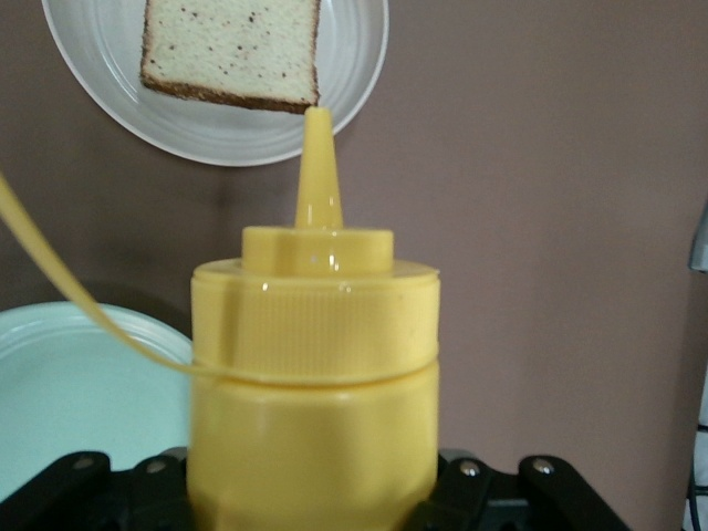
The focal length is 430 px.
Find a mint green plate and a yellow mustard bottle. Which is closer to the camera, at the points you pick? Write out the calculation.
Mint green plate: at (77, 392), depth ≈ 25.7 cm
Yellow mustard bottle: at (318, 437), depth ≈ 7.8 cm
Compare the depths: 7.8 < 25.7
Closer to the camera: yellow mustard bottle
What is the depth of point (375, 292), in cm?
8.3
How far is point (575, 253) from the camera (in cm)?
35.7
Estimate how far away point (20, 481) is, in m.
0.253
